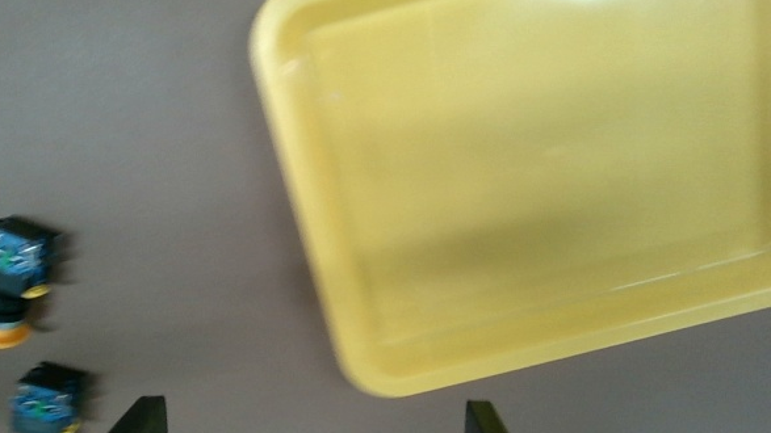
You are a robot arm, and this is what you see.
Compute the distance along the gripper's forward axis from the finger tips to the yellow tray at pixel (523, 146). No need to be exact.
176 millimeters
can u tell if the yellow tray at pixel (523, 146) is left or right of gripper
right
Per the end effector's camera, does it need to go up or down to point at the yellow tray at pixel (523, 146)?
up
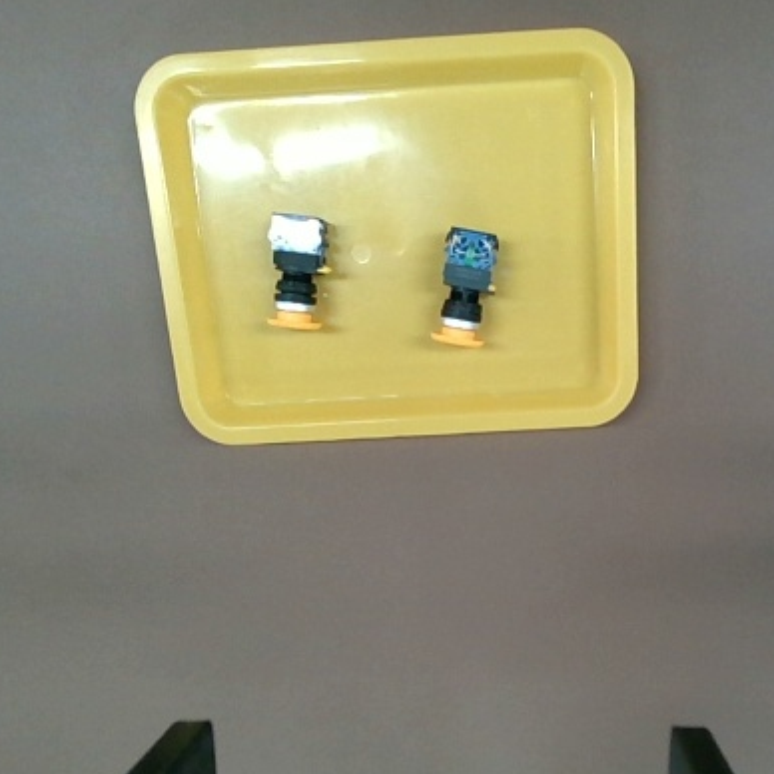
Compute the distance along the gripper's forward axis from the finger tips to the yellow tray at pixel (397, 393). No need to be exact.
437 millimeters
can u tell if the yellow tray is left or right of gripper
left
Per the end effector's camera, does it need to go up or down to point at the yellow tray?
up
